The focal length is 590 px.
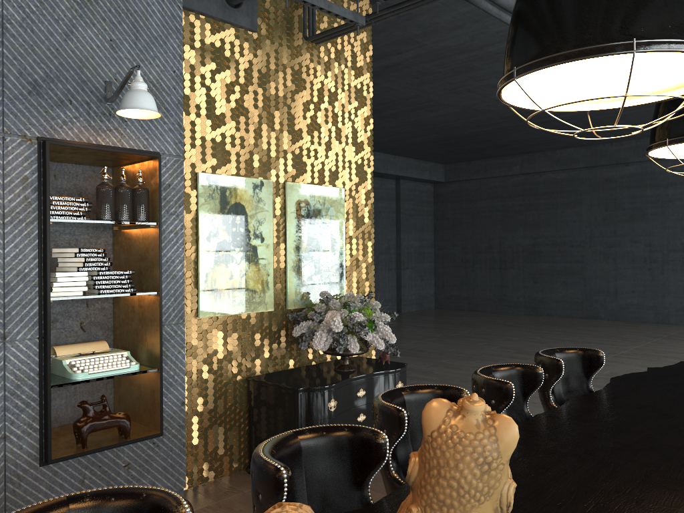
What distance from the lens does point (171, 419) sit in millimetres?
3913

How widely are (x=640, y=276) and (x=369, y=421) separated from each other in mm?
11604

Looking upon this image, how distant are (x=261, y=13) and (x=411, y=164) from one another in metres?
11.9

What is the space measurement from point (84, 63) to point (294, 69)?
200cm

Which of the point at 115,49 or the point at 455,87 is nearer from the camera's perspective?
the point at 115,49

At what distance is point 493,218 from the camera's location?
16715mm

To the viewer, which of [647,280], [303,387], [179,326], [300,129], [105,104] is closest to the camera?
[105,104]

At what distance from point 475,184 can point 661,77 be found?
15566 mm

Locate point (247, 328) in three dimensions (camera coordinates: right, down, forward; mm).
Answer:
(-750, 617, 4698)

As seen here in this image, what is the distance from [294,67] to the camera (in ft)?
16.7

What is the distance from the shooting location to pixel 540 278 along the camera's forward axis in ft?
51.8

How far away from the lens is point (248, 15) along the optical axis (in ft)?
15.4

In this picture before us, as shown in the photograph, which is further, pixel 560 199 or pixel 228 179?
pixel 560 199

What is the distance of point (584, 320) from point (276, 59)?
39.5 ft

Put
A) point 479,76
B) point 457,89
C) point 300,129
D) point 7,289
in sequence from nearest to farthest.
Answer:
point 7,289 < point 300,129 < point 479,76 < point 457,89

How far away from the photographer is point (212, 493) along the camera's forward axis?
4200mm

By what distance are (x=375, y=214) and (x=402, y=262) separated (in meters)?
1.66

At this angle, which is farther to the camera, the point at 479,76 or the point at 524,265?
the point at 524,265

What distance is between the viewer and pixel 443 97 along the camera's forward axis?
10.0m

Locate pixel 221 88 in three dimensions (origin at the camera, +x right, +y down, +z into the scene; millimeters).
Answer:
(-927, -1245, 4552)

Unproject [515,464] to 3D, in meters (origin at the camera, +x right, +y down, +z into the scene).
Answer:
(0.63, 0.78, 2.15)

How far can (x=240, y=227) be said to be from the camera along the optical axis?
15.2 ft

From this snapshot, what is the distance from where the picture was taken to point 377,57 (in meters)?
7.98
